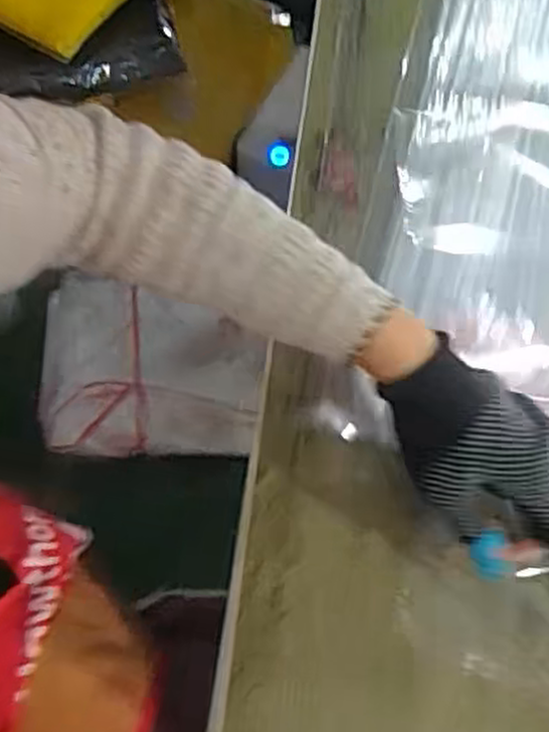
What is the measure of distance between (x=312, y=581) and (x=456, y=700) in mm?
100

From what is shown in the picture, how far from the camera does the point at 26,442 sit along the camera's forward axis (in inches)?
37.74

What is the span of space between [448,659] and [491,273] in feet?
0.849

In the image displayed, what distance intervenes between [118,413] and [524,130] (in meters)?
0.564

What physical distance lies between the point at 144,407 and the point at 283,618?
502mm

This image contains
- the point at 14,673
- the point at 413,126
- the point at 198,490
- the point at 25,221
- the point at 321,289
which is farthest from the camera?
the point at 198,490

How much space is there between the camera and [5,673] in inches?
17.94

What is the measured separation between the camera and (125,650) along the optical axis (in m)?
0.498

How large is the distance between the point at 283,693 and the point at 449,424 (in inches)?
7.09

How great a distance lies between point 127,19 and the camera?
839mm

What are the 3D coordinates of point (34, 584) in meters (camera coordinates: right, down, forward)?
(-0.151, 0.137, 0.494)

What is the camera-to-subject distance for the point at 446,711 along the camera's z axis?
1.468 feet

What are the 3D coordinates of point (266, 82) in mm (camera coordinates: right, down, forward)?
(-11, -394, 1047)

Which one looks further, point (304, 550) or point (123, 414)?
point (123, 414)

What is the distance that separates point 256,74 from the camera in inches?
41.03

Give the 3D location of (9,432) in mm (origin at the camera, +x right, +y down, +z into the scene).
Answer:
(-332, 83, 964)

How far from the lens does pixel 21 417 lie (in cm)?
96.8

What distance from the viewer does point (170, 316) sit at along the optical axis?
94.4 cm

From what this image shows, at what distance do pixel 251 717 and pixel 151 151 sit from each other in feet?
1.045

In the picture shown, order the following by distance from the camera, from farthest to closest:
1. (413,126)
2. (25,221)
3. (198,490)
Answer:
(198,490) → (413,126) → (25,221)

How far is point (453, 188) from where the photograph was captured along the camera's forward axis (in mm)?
577

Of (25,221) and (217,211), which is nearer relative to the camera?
(25,221)

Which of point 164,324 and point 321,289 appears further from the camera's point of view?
point 164,324
